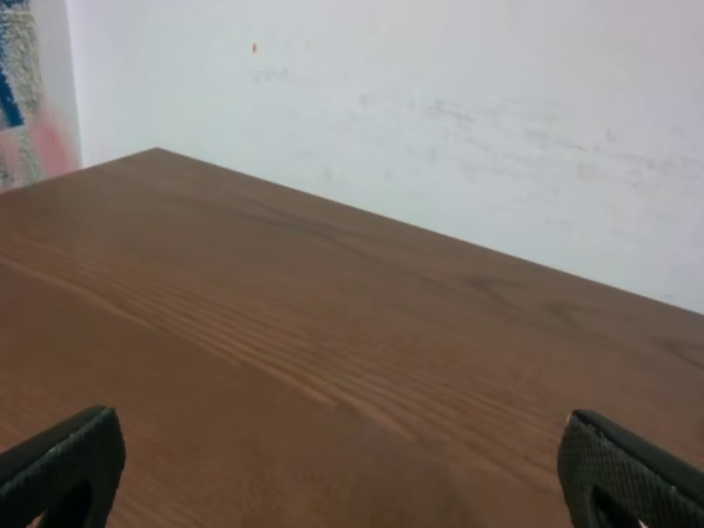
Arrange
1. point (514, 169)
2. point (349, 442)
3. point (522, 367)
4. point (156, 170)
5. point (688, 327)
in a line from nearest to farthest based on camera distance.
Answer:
point (349, 442), point (522, 367), point (688, 327), point (514, 169), point (156, 170)

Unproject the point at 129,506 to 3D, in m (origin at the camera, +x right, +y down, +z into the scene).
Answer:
(-0.119, 0.130, 0.249)

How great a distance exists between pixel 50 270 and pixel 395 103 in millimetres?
446

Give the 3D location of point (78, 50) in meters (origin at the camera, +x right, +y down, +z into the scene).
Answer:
(-0.458, -0.357, 0.777)

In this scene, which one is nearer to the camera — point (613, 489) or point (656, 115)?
point (613, 489)

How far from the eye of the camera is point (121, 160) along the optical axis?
671 millimetres

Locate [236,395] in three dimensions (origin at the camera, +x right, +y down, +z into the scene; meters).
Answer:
(-0.080, 0.092, 0.330)

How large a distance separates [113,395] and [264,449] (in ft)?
0.357

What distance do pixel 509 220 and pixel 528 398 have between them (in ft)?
1.004

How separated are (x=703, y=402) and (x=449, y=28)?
18.53 inches

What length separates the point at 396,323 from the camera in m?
0.440

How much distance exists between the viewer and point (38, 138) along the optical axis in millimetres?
786

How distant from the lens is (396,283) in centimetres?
50.2

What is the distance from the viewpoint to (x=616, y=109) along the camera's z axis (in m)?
0.544

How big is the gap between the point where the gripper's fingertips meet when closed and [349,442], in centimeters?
23.3

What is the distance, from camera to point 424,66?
599 millimetres

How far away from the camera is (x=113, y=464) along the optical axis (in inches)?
3.59

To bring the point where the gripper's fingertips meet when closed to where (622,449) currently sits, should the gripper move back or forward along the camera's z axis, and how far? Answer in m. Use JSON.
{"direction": "back", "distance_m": 0.018}

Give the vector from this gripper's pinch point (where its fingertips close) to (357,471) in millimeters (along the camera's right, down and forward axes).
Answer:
(7, 95, 199)

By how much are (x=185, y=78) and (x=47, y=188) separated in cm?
28.1

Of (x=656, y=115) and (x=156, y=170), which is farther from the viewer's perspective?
(x=156, y=170)

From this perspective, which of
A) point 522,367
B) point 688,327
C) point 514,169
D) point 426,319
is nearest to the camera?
point 522,367

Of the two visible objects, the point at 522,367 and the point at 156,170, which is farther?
the point at 156,170

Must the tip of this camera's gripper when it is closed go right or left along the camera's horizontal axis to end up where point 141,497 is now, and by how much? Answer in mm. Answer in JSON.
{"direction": "left", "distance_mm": 111}

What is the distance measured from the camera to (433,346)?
1.372ft

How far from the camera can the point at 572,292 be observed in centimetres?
55.4

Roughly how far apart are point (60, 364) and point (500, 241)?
52.3 cm
